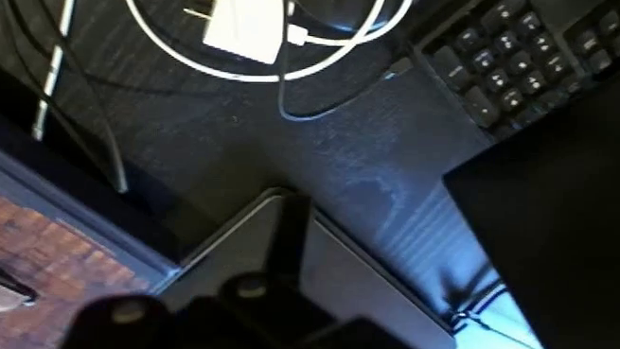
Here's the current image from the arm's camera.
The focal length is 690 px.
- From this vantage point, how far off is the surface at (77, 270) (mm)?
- 446 millimetres.
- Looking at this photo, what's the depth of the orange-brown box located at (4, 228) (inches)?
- 16.5 inches.
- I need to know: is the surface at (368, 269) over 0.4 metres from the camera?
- Yes.
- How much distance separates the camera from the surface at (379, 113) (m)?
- 0.490 metres.
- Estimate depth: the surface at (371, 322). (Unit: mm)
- 98 millimetres.
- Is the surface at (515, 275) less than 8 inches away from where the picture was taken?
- No.
